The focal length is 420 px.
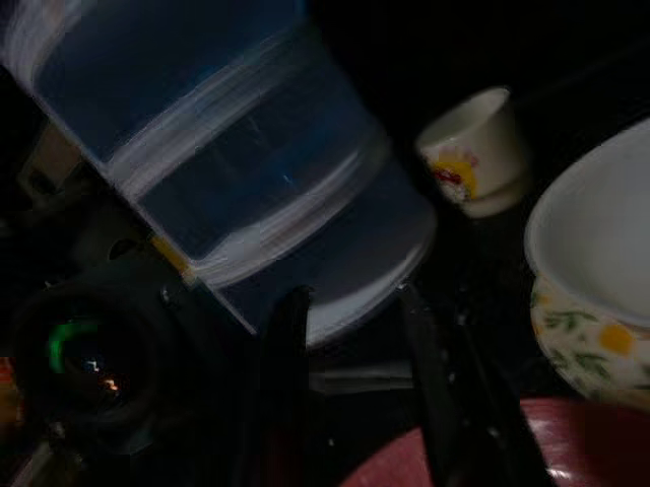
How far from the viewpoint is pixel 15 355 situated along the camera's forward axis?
0.375 metres

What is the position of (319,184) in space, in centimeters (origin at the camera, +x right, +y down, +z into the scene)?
(-0.7, -4.6, 34.2)

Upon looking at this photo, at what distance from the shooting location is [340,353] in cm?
35.3

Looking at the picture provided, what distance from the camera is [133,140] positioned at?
31.5cm

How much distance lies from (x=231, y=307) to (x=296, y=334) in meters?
0.291

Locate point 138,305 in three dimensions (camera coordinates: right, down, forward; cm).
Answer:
(-17.3, 6.0, 37.7)

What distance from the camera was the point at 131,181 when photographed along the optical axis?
320mm

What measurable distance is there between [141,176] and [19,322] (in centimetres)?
18.5

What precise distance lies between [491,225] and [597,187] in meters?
0.127

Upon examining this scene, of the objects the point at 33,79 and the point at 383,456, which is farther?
the point at 33,79

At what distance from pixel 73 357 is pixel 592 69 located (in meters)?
0.549

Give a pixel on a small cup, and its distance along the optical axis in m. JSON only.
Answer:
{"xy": [476, 152], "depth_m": 0.335}

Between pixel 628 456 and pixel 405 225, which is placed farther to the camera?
pixel 405 225

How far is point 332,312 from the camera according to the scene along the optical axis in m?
0.371

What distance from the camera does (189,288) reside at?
0.435 meters

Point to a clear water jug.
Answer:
(235, 152)

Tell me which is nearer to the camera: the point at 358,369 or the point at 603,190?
the point at 603,190

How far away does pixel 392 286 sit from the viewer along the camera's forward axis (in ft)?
1.174

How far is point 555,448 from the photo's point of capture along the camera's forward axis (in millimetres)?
165
